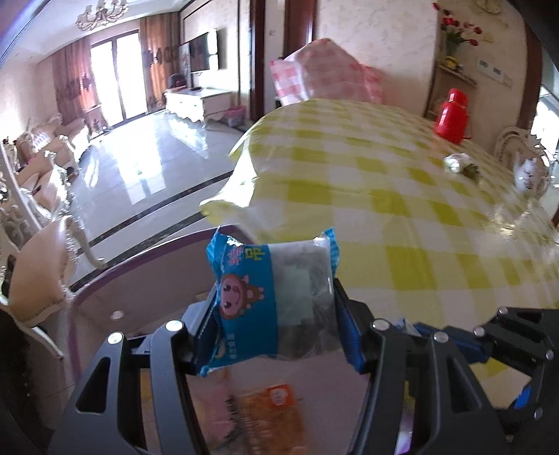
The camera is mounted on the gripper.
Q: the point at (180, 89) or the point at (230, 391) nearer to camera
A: the point at (230, 391)
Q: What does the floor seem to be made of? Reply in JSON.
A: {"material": "glossy tile"}
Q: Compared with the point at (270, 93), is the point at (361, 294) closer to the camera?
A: yes
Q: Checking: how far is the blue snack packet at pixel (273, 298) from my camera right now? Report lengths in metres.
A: about 0.089 m
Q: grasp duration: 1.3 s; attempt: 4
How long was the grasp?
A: 1.3 s
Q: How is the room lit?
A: Brightly, with daylight from windows
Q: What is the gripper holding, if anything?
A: The gripper is holding a blue and clear plastic packet.
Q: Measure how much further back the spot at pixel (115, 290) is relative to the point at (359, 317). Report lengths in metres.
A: about 0.122 m
